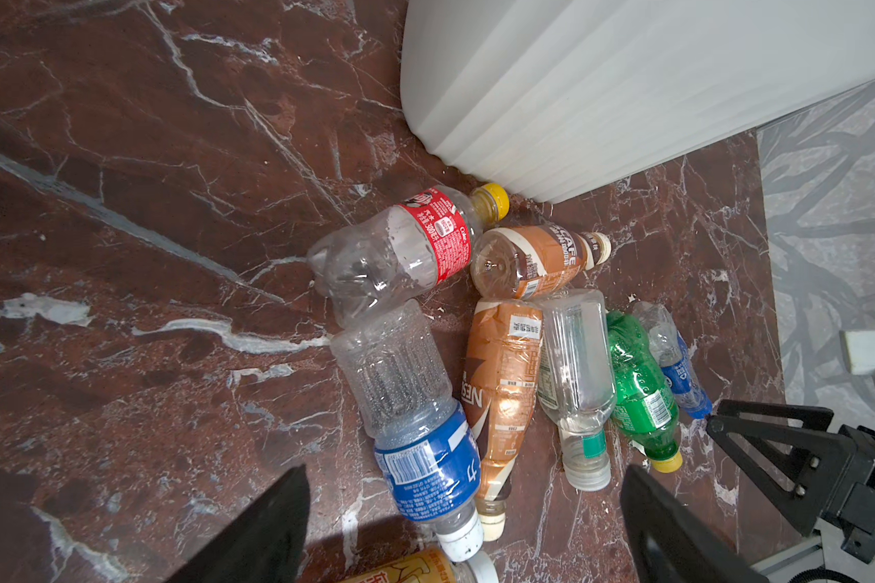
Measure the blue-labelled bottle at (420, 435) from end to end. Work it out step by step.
True size: about 16.0 cm
Edge pixels: (373, 319), (470, 557)
Size in the image = sqrt((470 - 373)^2 + (557 - 319)^2) = 257 px
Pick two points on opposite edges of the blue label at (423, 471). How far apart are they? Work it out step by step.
True size: about 5.7 cm
Edge pixels: (390, 486), (476, 448)
Size in the image = sqrt((476 - 390)^2 + (486 - 448)^2) = 94 px
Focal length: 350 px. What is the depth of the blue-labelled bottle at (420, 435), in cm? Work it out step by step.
Depth = focal length * true size / size in the image = 350 * 16.0 / 257 = 21.8 cm
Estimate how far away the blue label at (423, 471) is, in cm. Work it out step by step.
Depth = focal length * true size / size in the image = 350 * 5.7 / 94 = 21.2 cm
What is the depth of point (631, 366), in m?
0.320
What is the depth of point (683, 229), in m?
0.497
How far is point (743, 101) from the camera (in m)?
0.180
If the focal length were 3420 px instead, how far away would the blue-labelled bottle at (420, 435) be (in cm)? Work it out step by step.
Depth = focal length * true size / size in the image = 3420 * 16.0 / 257 = 212.9 cm
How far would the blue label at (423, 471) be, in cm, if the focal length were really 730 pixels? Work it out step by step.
Depth = focal length * true size / size in the image = 730 * 5.7 / 94 = 44.3 cm
